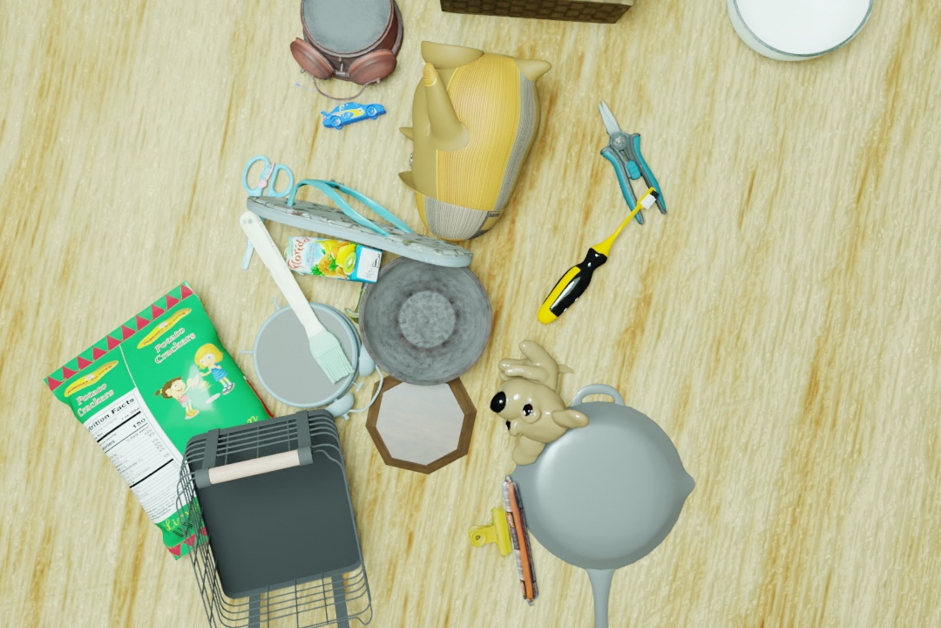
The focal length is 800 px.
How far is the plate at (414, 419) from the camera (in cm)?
92.2
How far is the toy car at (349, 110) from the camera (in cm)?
92.2
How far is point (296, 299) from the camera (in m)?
0.89
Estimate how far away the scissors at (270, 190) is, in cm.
94.1
